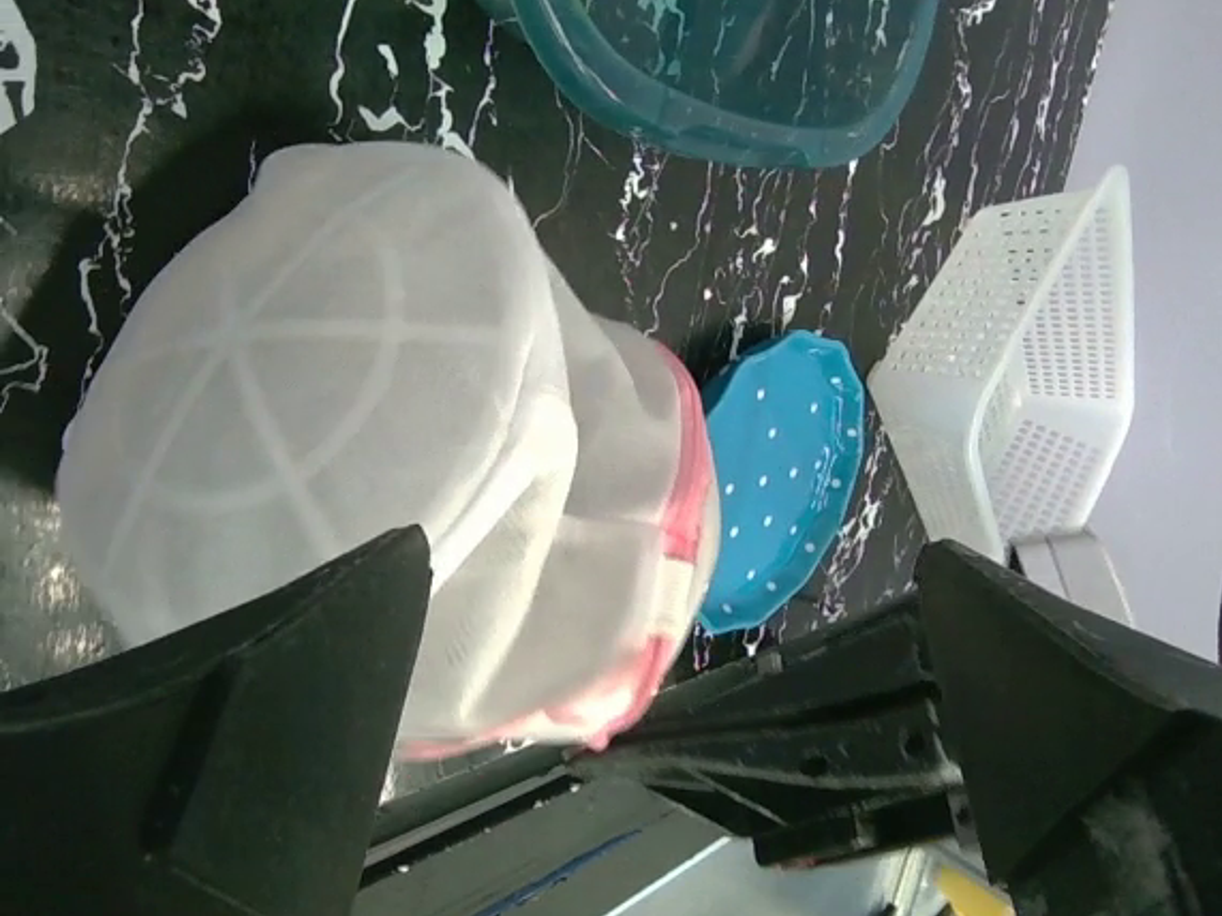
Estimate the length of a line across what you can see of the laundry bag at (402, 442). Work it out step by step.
True size ≈ 19.1 cm
Opposite edges: (124, 329), (712, 570)
Size in pixels = sqrt((712 - 124)^2 + (570 - 329)^2) = 635 px
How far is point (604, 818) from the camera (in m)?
0.529
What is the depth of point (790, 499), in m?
0.570
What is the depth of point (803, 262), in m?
0.518
